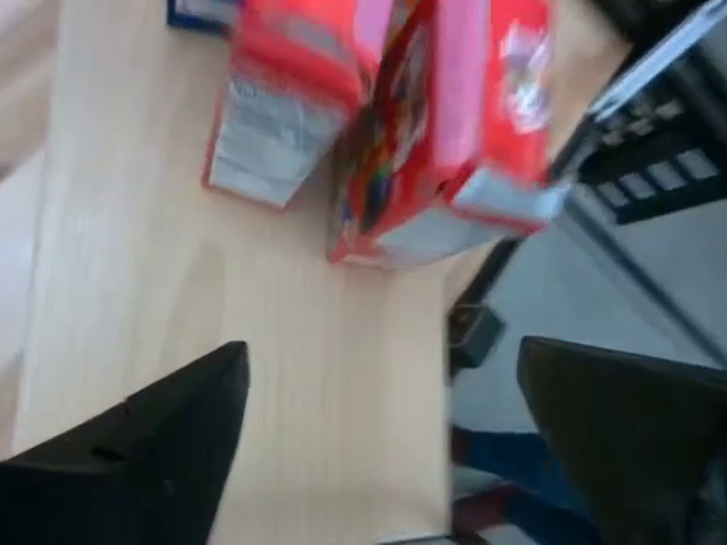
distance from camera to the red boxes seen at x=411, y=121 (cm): 16.3
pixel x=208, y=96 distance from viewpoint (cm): 23.3
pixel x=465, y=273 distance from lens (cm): 46.7
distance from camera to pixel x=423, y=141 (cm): 15.3
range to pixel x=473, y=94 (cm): 14.4
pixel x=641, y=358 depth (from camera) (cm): 8.7
